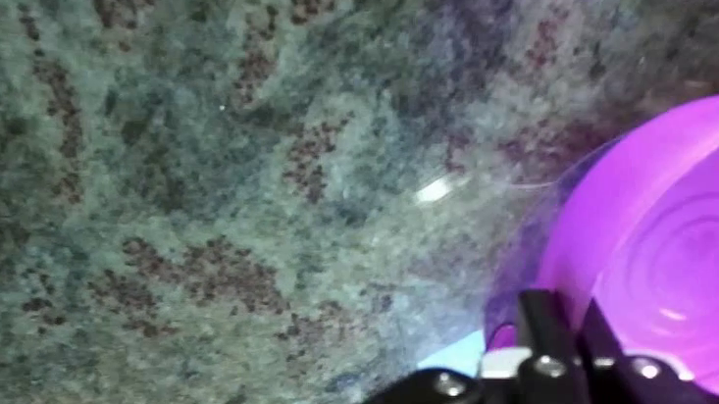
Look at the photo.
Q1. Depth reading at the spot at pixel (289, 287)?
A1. 27.8 cm

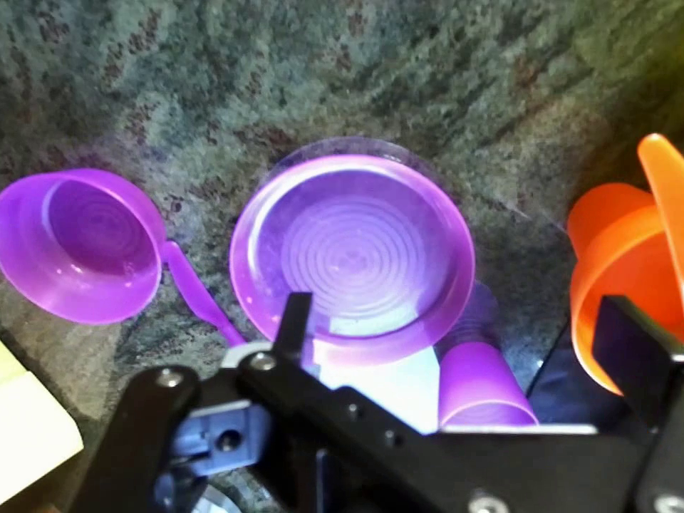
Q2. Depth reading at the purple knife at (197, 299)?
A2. 44.0 cm

